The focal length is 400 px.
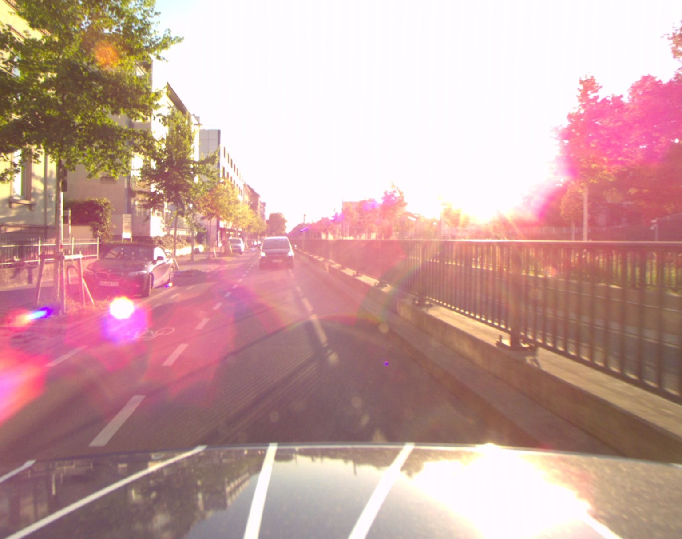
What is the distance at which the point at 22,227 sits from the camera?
12984 millimetres

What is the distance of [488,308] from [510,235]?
78.0 meters

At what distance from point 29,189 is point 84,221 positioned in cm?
556

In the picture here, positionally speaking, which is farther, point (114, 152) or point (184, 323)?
point (184, 323)

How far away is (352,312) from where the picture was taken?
897 centimetres

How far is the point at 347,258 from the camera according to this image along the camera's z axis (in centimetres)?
1298

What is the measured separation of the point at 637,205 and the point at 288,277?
60130mm

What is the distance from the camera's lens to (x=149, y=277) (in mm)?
10627

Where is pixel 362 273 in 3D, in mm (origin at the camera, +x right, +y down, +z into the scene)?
(450, 64, 10705)

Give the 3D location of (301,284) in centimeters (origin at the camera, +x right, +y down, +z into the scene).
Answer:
(-152, 50, 1423)

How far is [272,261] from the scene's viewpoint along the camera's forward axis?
796 inches

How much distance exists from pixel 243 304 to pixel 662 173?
157 feet

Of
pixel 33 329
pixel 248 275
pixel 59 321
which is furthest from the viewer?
pixel 248 275

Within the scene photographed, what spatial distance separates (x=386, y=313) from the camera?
7.82 m

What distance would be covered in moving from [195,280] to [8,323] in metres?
9.41

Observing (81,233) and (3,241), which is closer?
(3,241)

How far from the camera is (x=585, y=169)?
1304cm

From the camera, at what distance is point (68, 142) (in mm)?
6192

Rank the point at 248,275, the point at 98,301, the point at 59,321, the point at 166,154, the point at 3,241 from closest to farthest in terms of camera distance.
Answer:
the point at 59,321 < the point at 98,301 < the point at 3,241 < the point at 166,154 < the point at 248,275

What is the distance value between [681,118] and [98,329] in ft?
151

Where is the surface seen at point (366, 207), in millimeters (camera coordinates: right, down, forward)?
(2234, -6475, 42742)

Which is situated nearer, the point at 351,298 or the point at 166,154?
the point at 351,298

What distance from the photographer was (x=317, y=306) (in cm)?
983
